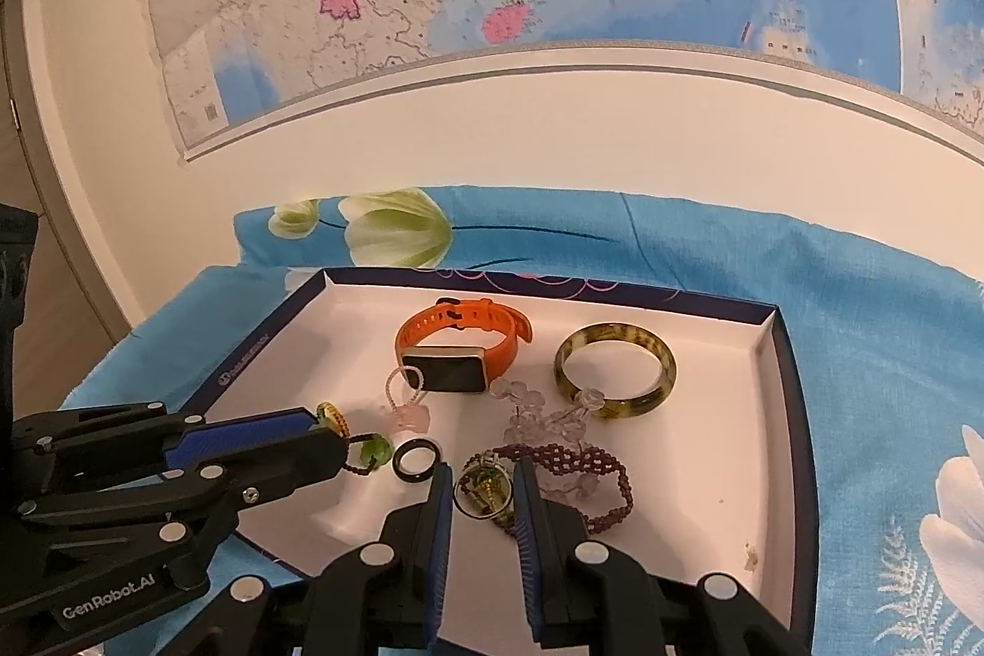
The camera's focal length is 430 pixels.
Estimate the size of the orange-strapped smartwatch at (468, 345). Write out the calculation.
True size ≈ 6.7 cm
Endpoints: (395, 344), (517, 346)
Apparent size = √((517 - 395)² + (346 - 344)²) = 122 px
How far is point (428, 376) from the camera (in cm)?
21.1
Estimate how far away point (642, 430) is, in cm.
18.0
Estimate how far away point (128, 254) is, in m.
0.787
